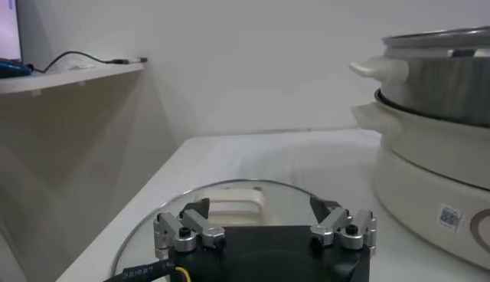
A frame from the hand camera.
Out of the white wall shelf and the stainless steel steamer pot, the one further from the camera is the white wall shelf.
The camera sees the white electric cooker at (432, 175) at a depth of 25.2 cm.
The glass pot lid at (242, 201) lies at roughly 30.2 cm from the camera.
